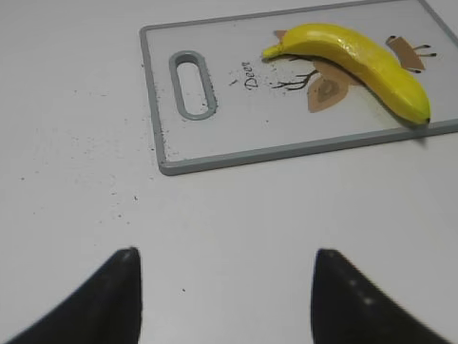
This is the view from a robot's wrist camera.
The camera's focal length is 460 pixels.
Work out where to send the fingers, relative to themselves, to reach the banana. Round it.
13 cm right / 1 cm up / 40 cm forward

